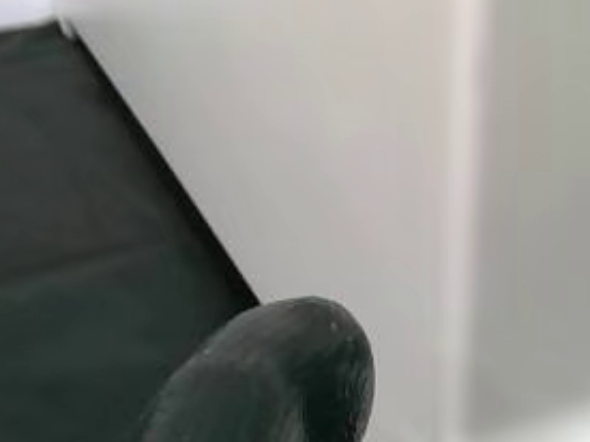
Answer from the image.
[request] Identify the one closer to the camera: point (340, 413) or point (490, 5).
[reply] point (340, 413)
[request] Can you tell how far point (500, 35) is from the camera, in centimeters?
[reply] 12.7 centimetres
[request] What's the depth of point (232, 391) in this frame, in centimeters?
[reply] 7.5 centimetres
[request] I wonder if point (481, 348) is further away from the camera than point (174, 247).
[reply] no
